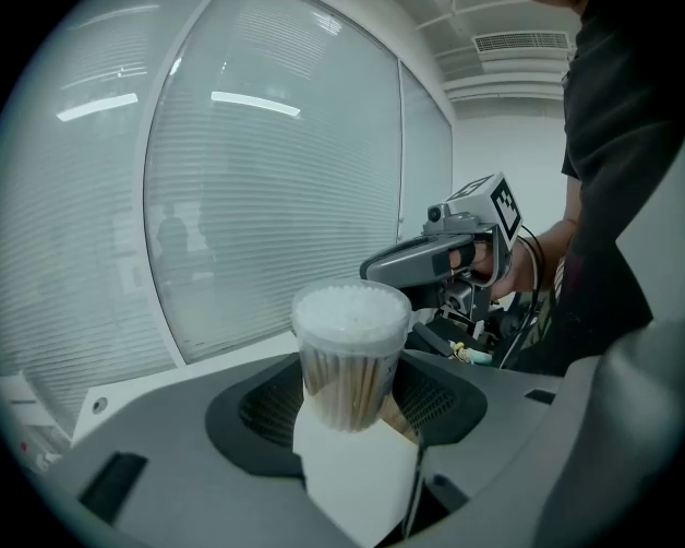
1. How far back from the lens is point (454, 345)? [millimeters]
Close to 847 mm.
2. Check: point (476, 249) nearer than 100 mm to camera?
no
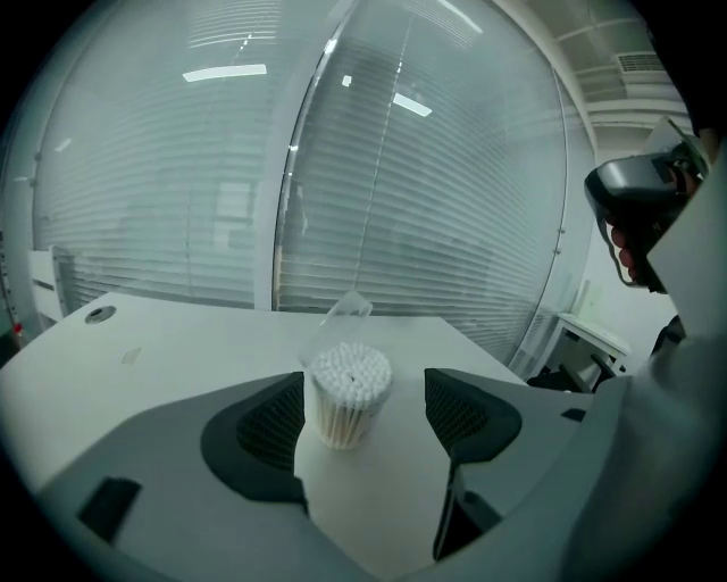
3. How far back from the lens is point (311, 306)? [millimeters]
Close to 323 mm.
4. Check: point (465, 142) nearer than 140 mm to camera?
no
